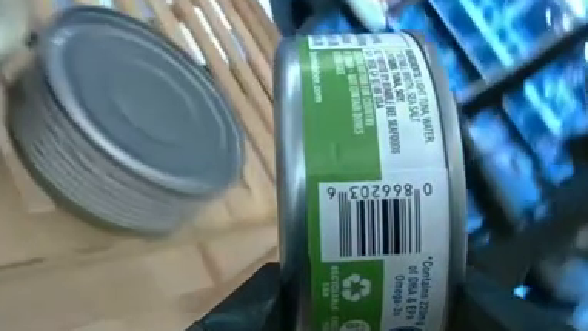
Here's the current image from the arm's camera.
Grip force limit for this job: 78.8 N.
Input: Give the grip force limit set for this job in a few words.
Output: 78.8 N
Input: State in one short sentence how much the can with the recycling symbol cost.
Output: The photo doesn't show its price, so I can't tell.
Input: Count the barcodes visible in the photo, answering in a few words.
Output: One barcode
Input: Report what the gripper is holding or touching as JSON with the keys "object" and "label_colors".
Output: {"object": "can", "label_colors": ["green", "white"]}
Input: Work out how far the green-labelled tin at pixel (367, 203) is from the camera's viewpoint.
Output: About 3in.
